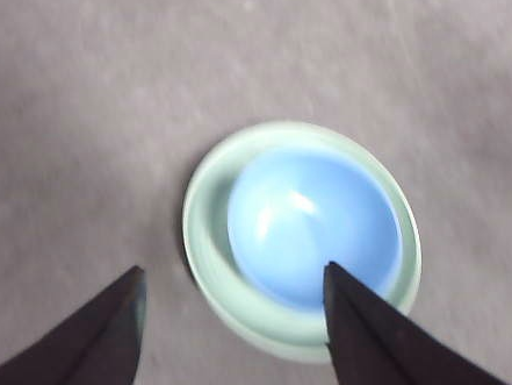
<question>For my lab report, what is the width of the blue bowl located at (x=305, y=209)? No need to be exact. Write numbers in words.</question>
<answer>fourteen centimetres</answer>
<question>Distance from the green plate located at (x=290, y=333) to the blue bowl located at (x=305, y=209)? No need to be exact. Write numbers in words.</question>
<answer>eleven centimetres</answer>
